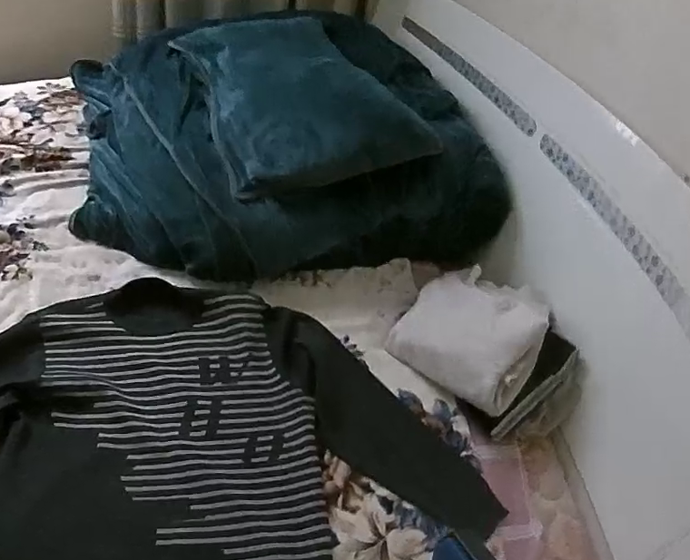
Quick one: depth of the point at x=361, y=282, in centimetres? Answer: Approximately 111.0 cm.
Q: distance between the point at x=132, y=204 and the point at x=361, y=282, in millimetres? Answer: Approximately 474 mm.
